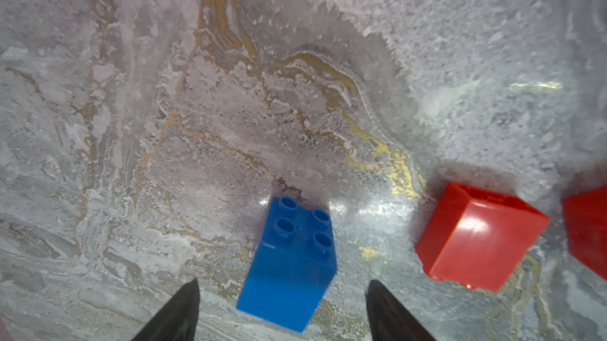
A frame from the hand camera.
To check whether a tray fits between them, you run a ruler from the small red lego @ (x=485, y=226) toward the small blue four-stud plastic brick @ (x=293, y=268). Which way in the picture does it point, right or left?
Left.

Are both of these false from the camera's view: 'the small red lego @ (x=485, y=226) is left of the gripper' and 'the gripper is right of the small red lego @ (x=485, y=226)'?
Yes.

